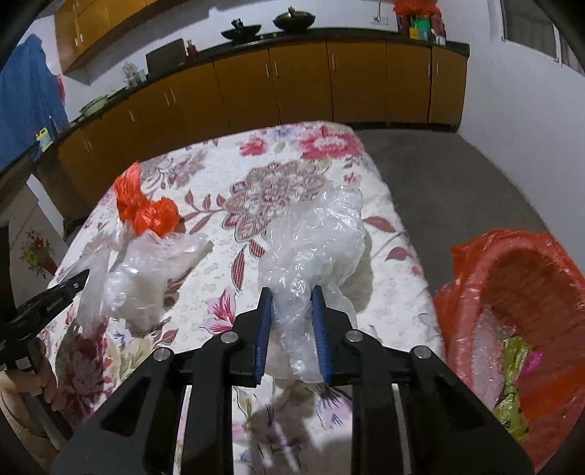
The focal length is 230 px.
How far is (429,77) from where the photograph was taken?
1.12m

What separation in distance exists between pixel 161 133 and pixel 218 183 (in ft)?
5.39

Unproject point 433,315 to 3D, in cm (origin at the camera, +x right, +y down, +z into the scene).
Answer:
(10.9, 6.0, 14.2)

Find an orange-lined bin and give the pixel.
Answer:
[512, 292]

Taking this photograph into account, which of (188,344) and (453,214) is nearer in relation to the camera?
(188,344)

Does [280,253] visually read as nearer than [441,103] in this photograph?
Yes

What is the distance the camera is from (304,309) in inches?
4.18

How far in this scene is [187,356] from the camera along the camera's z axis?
0.221 feet

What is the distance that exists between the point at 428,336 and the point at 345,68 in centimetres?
161.1

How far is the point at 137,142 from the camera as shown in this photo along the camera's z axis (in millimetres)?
1444

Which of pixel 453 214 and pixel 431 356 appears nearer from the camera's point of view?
pixel 431 356

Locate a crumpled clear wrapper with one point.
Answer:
(311, 249)

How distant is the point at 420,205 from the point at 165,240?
1046mm

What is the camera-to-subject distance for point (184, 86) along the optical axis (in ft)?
3.91

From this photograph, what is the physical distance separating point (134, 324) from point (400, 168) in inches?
52.79

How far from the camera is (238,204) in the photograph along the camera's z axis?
26.2 cm

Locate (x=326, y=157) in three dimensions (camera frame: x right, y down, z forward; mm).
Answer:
(49, -115, 309)

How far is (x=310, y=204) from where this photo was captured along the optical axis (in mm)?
154

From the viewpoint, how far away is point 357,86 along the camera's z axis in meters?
1.26
